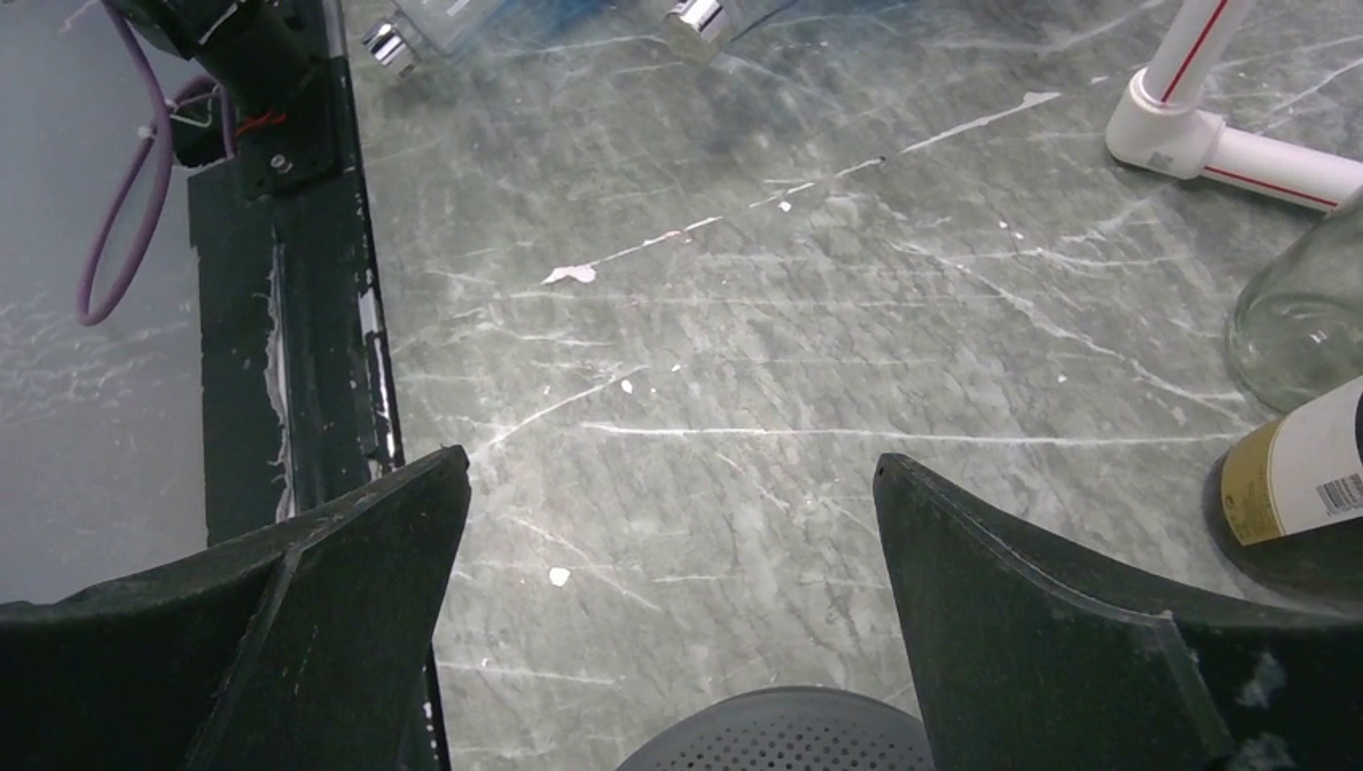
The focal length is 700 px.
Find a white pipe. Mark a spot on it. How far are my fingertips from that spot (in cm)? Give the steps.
Where the fingertips would meet: at (667, 470), depth ~ 14.9 cm
White pipe: at (1260, 164), depth ~ 34.8 cm
Ahead = object depth - fingertip depth = 34.8 - 14.9 = 19.9 cm
Right of the fingertips ~ 29.2 cm
Down from the fingertips ~ -12.8 cm
Straight-line distance = sqrt(ahead**2 + right**2 + down**2) = sqrt(19.9**2 + 29.2**2 + (-12.8)**2) = 37.6 cm
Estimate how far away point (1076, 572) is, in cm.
8.2
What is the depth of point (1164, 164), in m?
0.368
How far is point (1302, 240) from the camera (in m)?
0.311
